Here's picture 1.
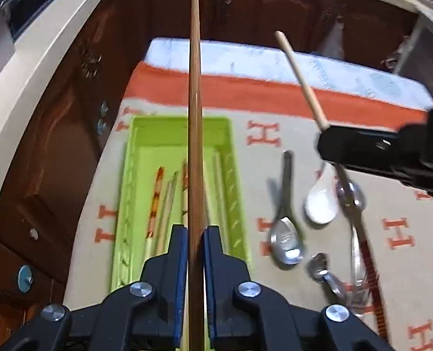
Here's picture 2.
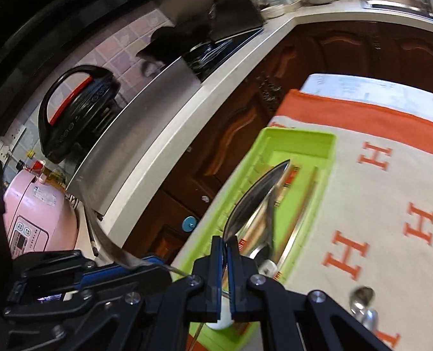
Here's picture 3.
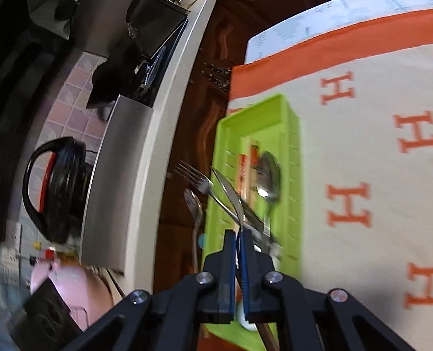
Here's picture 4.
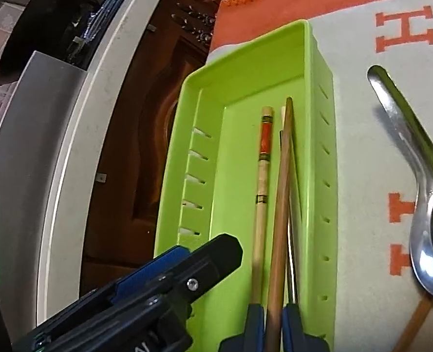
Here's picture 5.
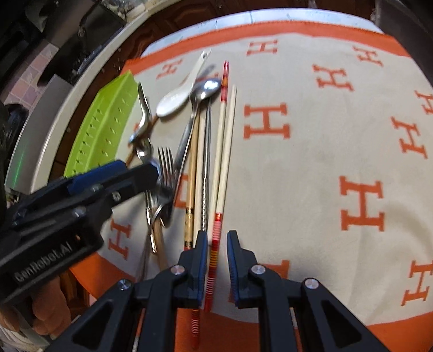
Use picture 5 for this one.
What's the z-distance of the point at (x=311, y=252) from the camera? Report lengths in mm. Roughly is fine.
Close to 112mm.
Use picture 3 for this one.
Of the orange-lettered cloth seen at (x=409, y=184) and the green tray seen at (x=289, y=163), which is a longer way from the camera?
The green tray.
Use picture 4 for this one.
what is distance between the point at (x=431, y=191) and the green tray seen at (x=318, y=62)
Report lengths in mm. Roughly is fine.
About 104mm, straight-line.
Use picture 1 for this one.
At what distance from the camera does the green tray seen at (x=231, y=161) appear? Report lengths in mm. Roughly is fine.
Approximately 314mm.
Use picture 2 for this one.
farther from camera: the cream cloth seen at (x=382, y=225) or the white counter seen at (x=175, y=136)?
The white counter, I'd say.
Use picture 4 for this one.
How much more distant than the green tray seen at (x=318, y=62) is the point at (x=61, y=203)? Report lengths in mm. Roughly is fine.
Around 106mm, I think.
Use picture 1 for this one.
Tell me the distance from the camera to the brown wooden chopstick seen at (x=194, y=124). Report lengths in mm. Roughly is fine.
Close to 141mm.
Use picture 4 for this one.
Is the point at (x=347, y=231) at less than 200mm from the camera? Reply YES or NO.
YES.
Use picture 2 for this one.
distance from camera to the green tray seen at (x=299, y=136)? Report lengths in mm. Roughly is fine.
265mm from the camera.
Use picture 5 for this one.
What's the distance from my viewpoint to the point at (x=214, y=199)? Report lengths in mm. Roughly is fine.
Around 159mm.
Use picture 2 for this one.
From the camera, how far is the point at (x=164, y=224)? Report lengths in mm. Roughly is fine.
That's 379mm.
